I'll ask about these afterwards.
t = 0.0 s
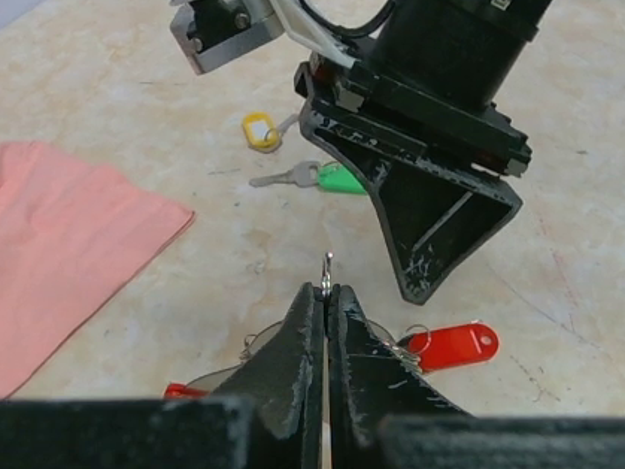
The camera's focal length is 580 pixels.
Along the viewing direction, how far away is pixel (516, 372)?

29.8 centimetres.

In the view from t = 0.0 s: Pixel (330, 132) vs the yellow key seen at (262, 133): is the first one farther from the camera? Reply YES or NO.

NO.

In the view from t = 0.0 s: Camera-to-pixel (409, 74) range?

23.1 centimetres.

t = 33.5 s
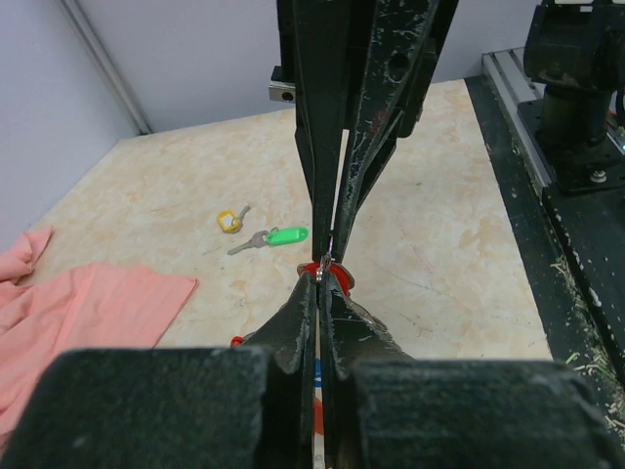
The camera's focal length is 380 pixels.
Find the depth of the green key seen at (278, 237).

43.8 centimetres.

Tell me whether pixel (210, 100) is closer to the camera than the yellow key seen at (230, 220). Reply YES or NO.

NO.

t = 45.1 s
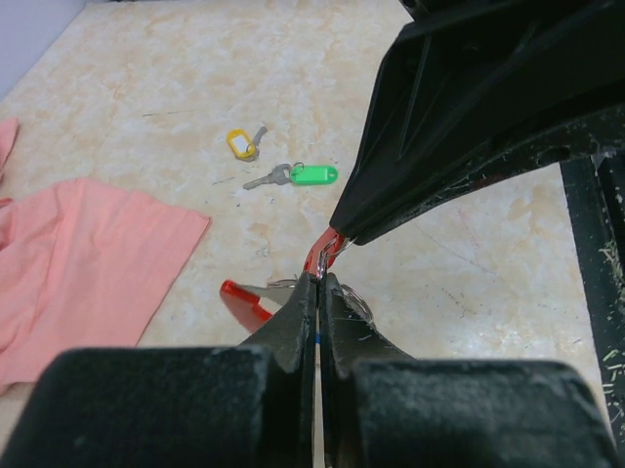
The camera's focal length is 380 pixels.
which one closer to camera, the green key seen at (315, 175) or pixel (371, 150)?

Pixel (371, 150).

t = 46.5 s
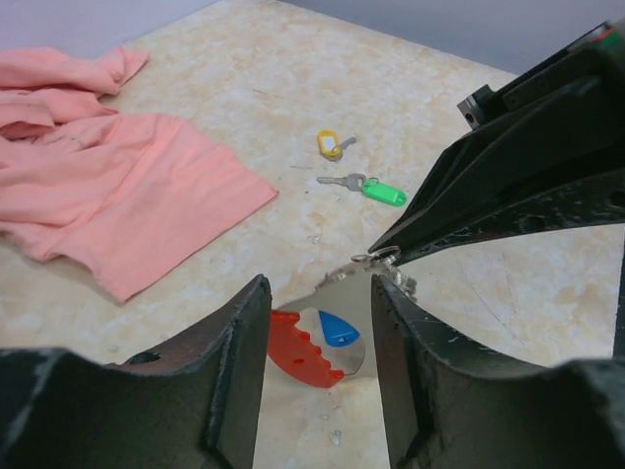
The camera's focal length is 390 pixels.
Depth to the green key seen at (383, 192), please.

40.3 centimetres.

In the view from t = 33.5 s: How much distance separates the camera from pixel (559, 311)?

31.2 centimetres.

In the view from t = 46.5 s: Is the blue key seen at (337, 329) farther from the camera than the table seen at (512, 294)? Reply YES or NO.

NO.

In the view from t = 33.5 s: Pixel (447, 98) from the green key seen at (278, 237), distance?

36.8 centimetres.

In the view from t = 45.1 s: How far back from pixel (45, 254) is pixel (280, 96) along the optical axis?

10.2 centimetres.

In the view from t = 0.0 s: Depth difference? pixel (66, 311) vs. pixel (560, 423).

31.8 centimetres.

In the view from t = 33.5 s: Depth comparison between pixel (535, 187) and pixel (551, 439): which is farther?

Pixel (535, 187).

